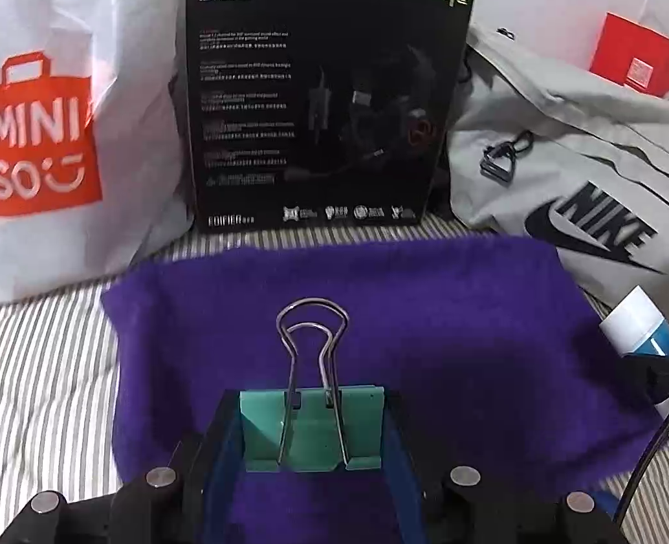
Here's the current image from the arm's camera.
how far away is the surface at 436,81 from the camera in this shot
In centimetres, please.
28.4
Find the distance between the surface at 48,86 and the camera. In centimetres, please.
16.0
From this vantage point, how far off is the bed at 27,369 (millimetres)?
214
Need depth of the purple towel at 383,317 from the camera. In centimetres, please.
28.4
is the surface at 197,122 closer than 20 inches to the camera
yes
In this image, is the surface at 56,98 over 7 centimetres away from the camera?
yes
